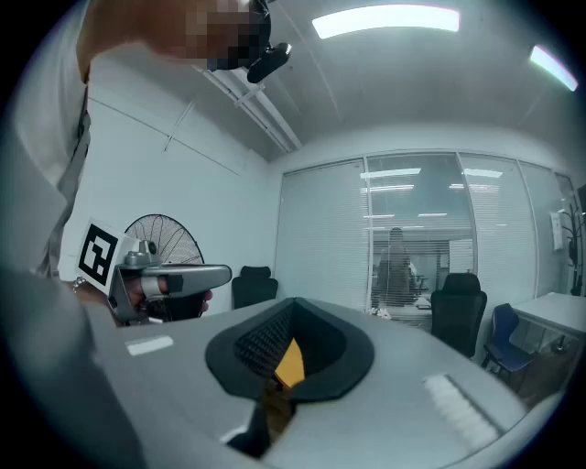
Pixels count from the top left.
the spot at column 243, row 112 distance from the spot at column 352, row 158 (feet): 5.6
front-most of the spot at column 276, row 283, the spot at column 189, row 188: spot at column 189, row 188
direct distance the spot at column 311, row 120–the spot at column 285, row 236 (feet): 6.0
